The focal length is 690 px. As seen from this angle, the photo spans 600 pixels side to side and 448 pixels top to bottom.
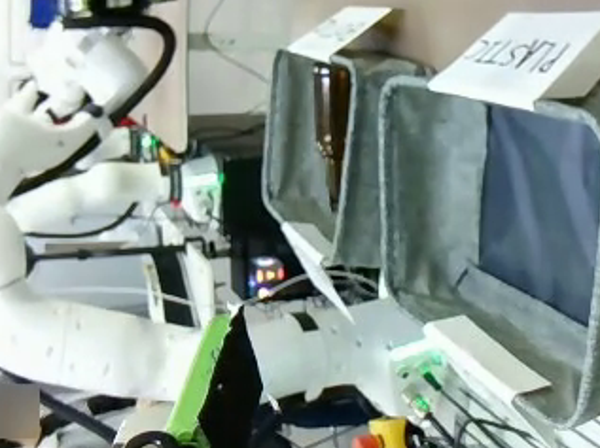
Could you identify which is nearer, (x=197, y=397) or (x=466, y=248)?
(x=197, y=397)

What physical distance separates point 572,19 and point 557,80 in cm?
6.9

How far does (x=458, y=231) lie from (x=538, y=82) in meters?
0.250

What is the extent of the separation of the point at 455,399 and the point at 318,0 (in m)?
0.597

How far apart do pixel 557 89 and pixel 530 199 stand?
0.168 meters

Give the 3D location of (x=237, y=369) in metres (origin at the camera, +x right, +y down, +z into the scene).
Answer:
(-0.013, 0.029, 0.135)

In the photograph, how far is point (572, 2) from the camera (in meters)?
0.498

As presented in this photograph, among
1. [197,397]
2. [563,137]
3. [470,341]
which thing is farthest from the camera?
[470,341]

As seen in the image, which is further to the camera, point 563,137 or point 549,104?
point 563,137

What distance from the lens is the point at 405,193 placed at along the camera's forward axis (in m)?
0.647

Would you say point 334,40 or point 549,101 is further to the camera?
point 334,40

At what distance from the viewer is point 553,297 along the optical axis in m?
0.557

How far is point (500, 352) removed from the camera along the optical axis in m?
0.543

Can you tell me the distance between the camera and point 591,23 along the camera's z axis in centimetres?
42.9

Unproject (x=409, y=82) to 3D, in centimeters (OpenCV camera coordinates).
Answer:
(9.0, -11.7, 55.8)

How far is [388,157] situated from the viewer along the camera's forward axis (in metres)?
0.630

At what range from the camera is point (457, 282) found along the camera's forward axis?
664 mm

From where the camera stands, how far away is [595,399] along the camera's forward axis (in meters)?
0.416

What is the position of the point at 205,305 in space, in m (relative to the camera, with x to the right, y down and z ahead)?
(-0.283, 0.242, 2.035)

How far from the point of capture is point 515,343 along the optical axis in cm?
56.4

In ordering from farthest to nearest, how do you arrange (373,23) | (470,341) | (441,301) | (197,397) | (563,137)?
(373,23) → (441,301) → (470,341) → (563,137) → (197,397)

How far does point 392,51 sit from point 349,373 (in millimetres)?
470

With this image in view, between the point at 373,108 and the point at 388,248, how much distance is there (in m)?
0.139
